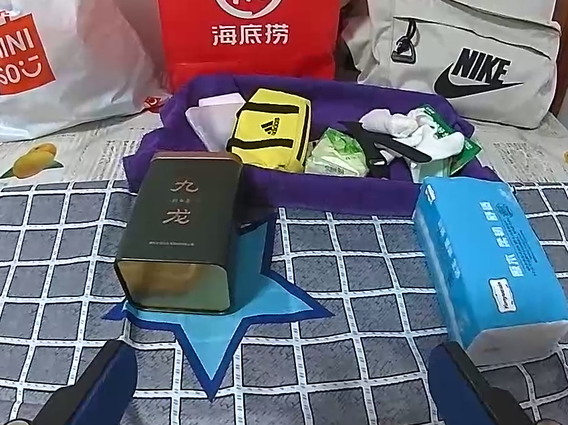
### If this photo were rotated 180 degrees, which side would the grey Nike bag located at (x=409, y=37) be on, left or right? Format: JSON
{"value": "left"}

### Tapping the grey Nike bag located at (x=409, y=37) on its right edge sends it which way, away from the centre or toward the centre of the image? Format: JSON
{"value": "toward the centre"}

